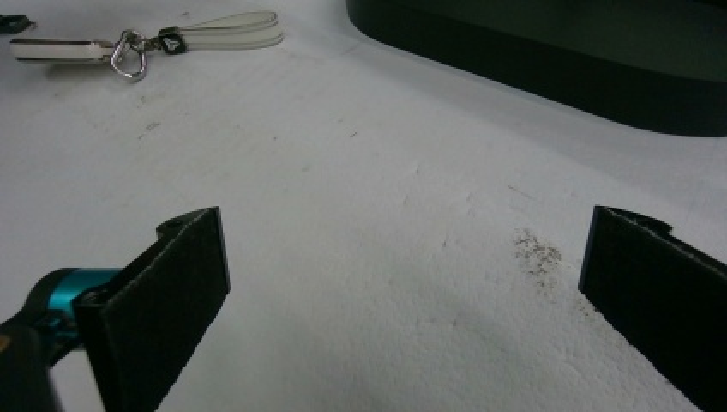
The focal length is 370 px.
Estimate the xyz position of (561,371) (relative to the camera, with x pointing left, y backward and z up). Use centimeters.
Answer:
(-6.6, -12.2, -5.5)

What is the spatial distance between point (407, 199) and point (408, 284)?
42 mm

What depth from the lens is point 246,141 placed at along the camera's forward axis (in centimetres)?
20.9

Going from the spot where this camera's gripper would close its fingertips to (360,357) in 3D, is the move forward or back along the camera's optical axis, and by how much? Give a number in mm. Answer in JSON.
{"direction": "forward", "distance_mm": 20}

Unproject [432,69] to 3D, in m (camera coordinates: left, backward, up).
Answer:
(-0.043, -0.229, 0.084)

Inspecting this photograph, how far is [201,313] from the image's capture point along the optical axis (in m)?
0.081

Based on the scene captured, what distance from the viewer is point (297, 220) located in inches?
6.78

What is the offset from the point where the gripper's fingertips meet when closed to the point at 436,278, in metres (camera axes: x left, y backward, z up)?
(-0.020, -0.035, -0.022)

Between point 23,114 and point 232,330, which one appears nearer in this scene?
point 232,330

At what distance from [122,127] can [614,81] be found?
0.896 feet

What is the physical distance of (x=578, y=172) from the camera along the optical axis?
17.0cm

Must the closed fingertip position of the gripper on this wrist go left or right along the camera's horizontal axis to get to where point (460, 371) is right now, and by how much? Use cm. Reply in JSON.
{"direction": "right", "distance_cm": 2.4}

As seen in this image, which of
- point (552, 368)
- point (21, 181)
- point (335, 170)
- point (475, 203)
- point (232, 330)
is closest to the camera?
point (552, 368)

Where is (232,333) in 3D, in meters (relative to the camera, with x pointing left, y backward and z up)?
(0.050, -0.143, -0.049)

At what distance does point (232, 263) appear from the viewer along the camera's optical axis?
0.162 m

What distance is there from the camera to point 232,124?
0.220 meters

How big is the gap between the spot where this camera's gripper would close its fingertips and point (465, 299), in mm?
50

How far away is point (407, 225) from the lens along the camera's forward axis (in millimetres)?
164

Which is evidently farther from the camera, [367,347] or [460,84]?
[460,84]

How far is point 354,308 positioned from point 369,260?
0.021 meters

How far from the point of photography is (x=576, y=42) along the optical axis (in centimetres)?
22.7

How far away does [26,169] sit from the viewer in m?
0.218

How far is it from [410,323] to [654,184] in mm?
124

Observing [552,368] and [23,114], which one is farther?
[23,114]

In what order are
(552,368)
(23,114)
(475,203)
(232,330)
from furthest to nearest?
(23,114) → (475,203) → (232,330) → (552,368)

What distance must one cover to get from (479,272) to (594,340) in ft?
0.144

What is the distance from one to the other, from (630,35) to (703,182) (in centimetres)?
11.6
